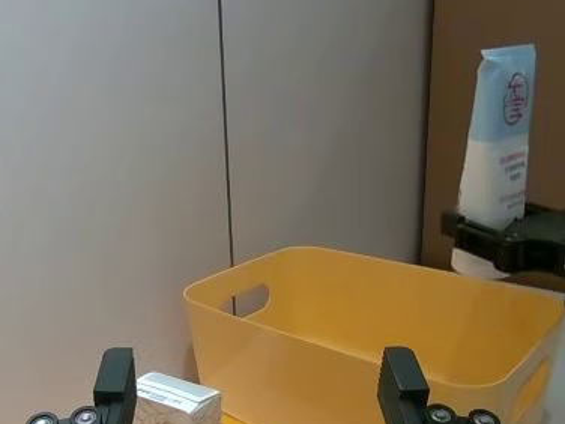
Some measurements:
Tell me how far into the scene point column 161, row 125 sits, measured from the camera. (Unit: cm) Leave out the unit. 52.7
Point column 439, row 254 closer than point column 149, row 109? No.
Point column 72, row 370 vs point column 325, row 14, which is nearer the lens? point column 72, row 370
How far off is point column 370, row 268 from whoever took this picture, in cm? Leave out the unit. 63.8
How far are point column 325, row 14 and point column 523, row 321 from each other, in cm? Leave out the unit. 40.0
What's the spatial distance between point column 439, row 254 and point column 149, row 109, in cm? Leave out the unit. 61.1
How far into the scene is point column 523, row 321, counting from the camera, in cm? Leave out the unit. 54.3
